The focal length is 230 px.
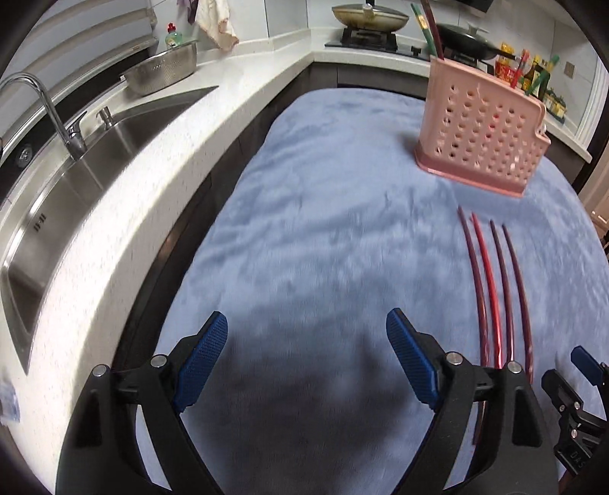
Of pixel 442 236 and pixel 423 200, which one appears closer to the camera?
pixel 442 236

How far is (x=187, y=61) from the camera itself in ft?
1.49

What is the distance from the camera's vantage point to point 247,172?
286mm

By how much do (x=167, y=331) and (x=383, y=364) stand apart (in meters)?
0.18

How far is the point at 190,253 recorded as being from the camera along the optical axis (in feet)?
0.80

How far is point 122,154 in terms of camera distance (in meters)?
0.46

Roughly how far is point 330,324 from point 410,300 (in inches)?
2.57

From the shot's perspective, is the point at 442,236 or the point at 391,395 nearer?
the point at 391,395

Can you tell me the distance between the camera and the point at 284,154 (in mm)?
291

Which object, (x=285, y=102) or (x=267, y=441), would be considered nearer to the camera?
(x=267, y=441)

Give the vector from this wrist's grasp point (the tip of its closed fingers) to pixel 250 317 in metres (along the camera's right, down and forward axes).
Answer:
(-0.040, 0.017, 0.035)

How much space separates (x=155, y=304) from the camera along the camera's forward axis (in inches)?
7.73

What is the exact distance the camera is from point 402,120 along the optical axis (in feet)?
1.13

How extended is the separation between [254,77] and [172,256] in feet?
1.27

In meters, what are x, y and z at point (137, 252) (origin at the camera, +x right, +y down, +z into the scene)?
(-0.151, 0.005, 0.173)

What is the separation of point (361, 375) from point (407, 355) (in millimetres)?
66

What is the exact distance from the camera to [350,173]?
255mm

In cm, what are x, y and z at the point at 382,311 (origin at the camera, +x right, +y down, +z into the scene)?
(5.8, 4.8, 16.4)

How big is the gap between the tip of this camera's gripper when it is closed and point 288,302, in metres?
0.04

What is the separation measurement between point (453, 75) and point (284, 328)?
11.15 inches

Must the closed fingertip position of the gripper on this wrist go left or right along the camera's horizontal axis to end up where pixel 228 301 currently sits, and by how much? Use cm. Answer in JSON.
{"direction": "left", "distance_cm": 6.0}

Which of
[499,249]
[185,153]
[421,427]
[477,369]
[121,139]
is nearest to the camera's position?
[477,369]

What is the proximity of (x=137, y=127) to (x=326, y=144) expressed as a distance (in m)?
0.52

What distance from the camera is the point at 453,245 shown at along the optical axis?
193 millimetres

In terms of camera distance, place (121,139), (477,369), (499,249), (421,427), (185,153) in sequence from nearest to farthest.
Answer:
(477,369) → (421,427) → (499,249) → (185,153) → (121,139)

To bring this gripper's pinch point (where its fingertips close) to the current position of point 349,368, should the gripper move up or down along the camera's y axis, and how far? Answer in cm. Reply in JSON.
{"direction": "down", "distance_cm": 4.8}

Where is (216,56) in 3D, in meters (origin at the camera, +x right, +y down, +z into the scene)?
(-0.320, -0.685, 0.588)
